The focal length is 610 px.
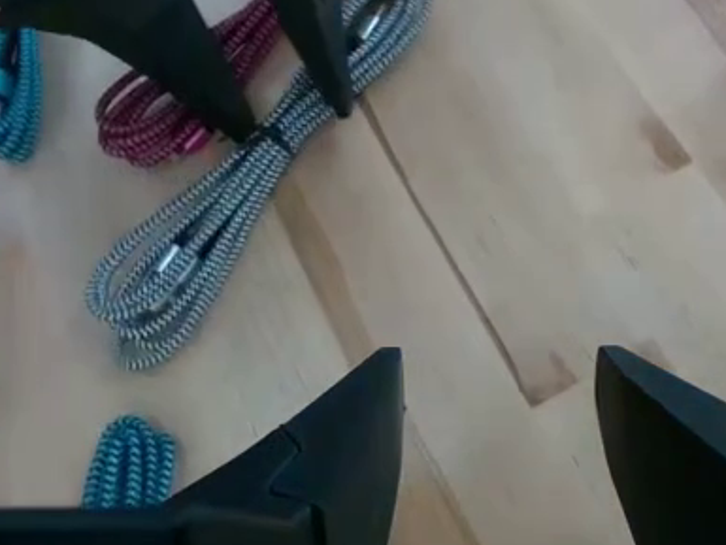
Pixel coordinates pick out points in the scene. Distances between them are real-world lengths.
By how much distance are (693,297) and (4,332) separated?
232 millimetres

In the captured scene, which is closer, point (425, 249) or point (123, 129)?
point (425, 249)

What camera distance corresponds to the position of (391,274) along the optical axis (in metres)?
0.204

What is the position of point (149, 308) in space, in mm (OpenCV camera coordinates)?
(-68, 12, 212)

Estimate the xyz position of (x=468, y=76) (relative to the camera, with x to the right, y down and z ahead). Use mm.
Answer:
(38, -70, 217)

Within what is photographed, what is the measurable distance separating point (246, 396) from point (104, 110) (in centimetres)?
11.6

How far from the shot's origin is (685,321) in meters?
0.177

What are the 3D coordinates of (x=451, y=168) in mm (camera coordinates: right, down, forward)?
(31, -36, 209)

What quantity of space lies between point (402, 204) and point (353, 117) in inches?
1.54

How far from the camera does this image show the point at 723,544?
0.208 feet

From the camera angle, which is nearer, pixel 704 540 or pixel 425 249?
pixel 704 540

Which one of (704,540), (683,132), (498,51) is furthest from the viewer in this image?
(498,51)

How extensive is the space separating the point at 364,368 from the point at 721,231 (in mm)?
145

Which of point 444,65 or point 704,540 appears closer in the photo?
point 704,540

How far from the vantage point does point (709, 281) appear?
17.8 cm

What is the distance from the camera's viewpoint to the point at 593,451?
0.174 metres

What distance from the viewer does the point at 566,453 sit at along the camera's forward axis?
6.91 inches

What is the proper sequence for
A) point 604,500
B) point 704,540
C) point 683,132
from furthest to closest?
point 683,132
point 604,500
point 704,540

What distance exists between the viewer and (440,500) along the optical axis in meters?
0.181

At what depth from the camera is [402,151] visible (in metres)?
0.215

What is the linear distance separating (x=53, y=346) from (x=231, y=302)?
64mm

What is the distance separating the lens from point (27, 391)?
8.81 inches

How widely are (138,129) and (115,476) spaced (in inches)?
4.58
